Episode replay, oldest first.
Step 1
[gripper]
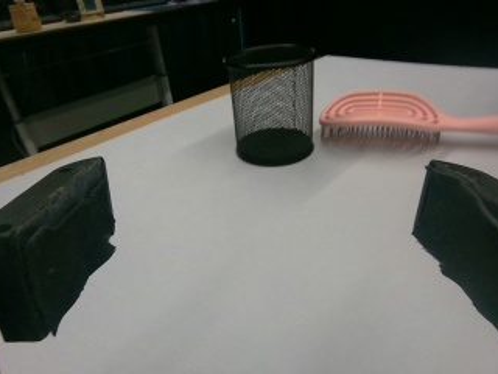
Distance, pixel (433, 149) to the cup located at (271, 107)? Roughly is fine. 17cm.
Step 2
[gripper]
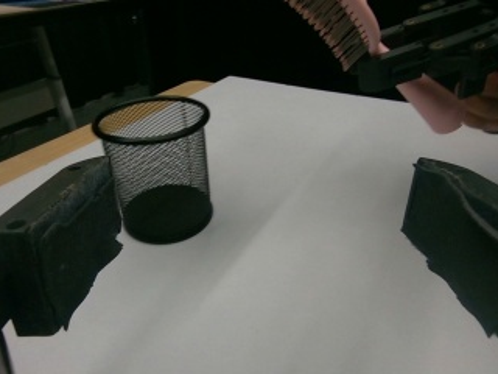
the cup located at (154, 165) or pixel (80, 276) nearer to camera Pixel (80, 276).
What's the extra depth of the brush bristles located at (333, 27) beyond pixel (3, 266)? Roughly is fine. 14cm.
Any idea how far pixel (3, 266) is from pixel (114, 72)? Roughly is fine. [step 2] 267cm.
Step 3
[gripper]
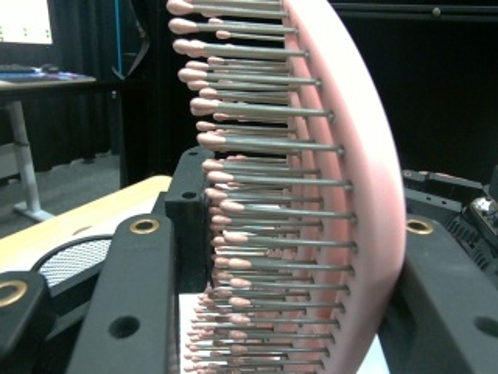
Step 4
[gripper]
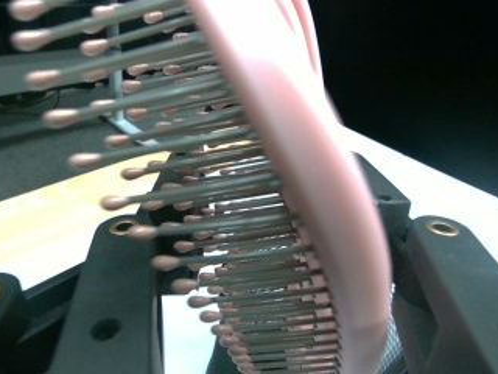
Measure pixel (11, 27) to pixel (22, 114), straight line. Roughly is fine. 46cm.
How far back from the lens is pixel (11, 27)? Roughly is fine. 140cm.
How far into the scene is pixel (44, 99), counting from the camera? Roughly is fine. 185cm.
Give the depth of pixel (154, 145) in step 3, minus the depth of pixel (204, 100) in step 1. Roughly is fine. 92cm.
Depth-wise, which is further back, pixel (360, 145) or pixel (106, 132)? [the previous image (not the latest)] Pixel (106, 132).
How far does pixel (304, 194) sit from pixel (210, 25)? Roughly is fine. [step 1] 252cm.
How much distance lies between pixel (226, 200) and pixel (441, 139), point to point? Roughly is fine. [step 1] 24cm.
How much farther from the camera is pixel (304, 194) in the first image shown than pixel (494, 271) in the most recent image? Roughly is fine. 23cm.
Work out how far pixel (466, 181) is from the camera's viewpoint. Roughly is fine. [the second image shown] 8cm.
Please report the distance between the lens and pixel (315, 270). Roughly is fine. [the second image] 26cm.
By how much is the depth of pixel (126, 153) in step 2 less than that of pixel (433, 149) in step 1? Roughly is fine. 11cm.
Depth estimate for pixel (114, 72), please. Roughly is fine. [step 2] 242cm.
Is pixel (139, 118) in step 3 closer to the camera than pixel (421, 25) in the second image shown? Nope.
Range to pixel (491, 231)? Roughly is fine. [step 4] 38cm.
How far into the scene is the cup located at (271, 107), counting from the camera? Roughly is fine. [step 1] 30cm.
